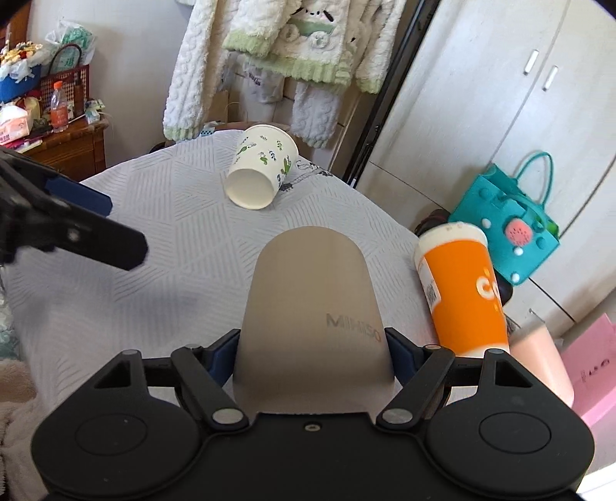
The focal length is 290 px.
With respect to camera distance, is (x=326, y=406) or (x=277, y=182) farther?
(x=277, y=182)

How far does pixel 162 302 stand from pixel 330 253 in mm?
136

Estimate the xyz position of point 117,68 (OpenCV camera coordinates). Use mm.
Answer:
(-822, -845, 773)

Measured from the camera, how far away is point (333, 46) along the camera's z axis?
21.00 inches

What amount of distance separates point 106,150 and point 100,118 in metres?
0.399

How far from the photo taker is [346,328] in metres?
0.103

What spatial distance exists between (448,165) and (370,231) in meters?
0.668

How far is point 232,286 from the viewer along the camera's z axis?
225 millimetres

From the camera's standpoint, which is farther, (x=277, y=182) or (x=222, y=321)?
(x=277, y=182)

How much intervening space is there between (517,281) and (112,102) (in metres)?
1.668

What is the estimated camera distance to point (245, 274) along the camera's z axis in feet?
0.776

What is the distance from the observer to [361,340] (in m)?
0.102

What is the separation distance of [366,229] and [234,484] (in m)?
0.314

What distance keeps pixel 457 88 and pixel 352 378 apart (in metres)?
0.911

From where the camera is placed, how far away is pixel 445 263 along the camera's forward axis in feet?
0.800

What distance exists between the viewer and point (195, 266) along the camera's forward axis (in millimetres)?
226

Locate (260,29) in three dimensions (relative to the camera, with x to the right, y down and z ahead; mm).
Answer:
(-106, -492, 433)

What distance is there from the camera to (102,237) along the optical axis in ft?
0.321

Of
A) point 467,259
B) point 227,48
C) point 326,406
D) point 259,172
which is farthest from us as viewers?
point 227,48

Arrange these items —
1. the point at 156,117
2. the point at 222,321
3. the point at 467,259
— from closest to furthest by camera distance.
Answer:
1. the point at 222,321
2. the point at 467,259
3. the point at 156,117

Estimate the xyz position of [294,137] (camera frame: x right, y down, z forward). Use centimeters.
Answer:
(-6.5, -49.9, 100.9)

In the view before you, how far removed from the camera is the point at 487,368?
70 mm

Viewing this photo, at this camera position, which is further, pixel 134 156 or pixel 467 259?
pixel 134 156
